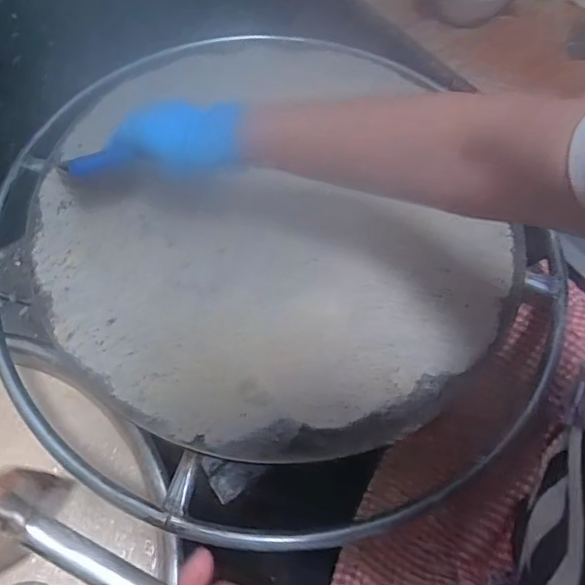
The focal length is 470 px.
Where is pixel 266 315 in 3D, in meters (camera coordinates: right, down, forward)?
(-0.032, 0.023, 0.512)

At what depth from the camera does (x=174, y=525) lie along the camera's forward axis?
45.4 centimetres

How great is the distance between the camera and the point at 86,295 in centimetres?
47.6

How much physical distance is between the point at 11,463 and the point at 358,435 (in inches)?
18.53

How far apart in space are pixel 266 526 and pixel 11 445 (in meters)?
0.391

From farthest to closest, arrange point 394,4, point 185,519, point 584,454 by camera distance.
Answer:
1. point 394,4
2. point 185,519
3. point 584,454

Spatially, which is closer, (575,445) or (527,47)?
(575,445)

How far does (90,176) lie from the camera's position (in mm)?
472

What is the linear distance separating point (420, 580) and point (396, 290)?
0.286 meters

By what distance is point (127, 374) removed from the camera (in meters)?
0.455

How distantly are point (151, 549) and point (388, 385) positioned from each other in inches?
13.45

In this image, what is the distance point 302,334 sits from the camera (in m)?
0.513

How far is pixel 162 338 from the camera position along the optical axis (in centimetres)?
47.8

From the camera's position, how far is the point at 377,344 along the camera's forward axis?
51.5 cm

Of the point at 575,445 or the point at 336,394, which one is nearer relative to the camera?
the point at 575,445

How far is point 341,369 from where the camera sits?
50.4 cm

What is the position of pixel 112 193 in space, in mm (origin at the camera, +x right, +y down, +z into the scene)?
(-192, -105, 473)

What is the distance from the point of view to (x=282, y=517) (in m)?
0.467

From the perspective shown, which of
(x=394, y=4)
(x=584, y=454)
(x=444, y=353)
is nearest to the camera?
(x=584, y=454)

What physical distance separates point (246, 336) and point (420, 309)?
7.39 inches

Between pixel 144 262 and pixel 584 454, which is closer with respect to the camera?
pixel 584 454

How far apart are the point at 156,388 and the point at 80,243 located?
0.569 ft

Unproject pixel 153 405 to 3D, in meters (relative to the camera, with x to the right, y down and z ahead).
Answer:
(-0.136, 0.106, 0.447)
